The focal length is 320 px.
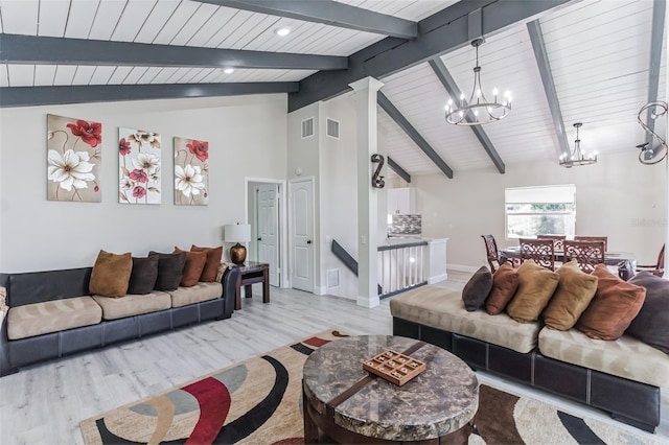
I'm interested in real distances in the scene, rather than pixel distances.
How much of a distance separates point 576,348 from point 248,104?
560cm

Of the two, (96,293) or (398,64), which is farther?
(398,64)

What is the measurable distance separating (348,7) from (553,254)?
13.4ft

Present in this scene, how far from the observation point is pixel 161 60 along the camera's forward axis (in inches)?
131

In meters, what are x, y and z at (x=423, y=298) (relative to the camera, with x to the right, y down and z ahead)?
(0.93, 0.79, 3.34)

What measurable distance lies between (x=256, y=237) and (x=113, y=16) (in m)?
4.67

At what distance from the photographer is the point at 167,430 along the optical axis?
206 cm

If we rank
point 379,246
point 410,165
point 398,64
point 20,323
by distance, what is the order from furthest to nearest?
point 410,165
point 379,246
point 398,64
point 20,323

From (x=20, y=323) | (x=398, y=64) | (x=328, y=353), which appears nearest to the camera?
(x=328, y=353)

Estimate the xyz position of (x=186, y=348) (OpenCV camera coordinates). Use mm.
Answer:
(-1560, 1329, 3398)

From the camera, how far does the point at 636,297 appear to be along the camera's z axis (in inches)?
87.1

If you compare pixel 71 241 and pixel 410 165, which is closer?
pixel 71 241

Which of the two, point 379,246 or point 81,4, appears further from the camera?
point 379,246

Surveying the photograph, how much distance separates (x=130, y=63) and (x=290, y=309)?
3.57 metres

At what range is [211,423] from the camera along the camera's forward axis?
6.99 ft

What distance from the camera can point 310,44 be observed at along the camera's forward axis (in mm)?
4273

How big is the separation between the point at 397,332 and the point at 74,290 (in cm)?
370

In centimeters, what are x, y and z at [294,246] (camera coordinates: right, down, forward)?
(-78, 46, 627)

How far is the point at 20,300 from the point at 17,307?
13 cm

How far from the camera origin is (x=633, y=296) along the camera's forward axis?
2.22 metres

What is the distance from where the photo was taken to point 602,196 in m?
6.57

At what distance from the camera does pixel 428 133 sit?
7289mm

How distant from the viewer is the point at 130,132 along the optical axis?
448cm
